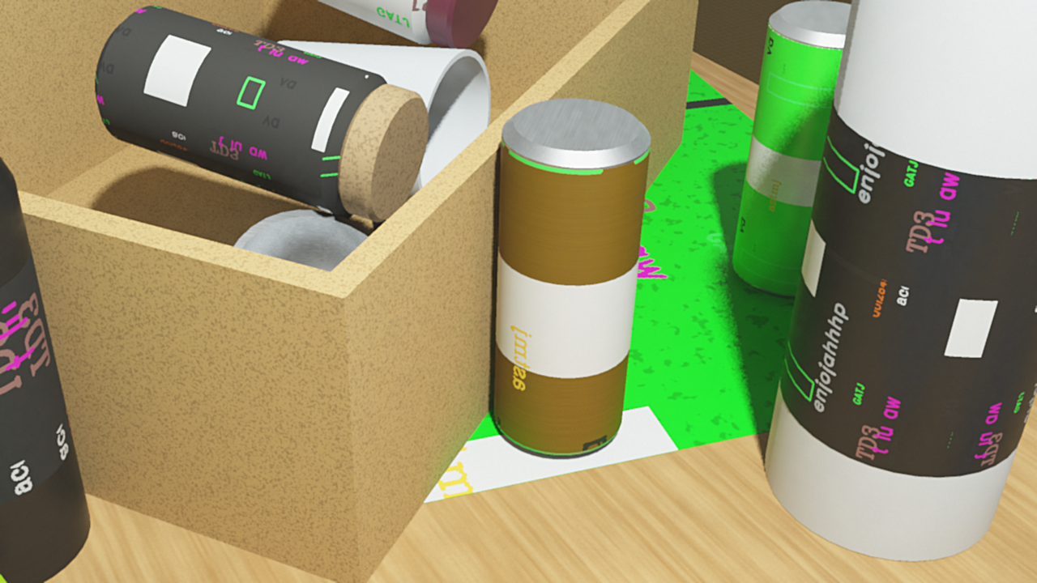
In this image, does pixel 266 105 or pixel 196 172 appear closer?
pixel 266 105

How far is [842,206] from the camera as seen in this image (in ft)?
1.239

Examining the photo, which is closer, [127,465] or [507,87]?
[127,465]

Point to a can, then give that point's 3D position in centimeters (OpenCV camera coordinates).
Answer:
(567,272), at (1.7, -0.7, 41.5)

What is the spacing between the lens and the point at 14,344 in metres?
0.358

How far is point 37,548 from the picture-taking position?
39.5 centimetres

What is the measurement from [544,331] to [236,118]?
154 millimetres

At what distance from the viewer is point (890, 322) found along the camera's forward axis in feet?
1.237

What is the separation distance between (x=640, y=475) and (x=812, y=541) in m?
0.069

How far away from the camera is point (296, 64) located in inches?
18.68

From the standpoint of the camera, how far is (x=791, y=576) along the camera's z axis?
416 mm

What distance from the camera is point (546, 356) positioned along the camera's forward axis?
0.436 m

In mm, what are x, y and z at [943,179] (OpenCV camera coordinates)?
(126, -33, 346)

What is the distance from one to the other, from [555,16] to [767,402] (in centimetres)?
30.1

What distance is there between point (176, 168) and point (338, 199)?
22.0cm

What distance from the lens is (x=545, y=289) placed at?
1.381 ft

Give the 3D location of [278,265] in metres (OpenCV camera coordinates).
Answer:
(-0.073, -0.008, 0.353)

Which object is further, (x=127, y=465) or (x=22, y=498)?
(x=127, y=465)
